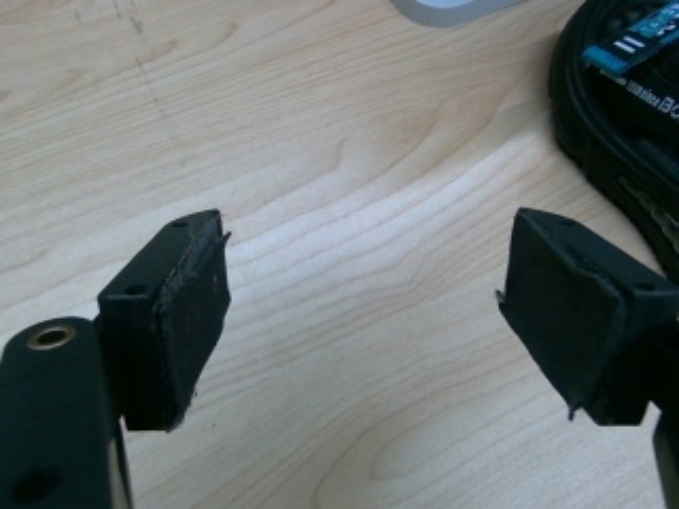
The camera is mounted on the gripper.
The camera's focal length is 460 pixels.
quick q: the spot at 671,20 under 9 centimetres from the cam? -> No.
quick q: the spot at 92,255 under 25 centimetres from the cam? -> Yes.
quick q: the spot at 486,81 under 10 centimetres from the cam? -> No.
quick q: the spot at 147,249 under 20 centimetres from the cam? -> Yes.
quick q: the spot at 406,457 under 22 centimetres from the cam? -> Yes.
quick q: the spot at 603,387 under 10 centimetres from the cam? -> Yes.
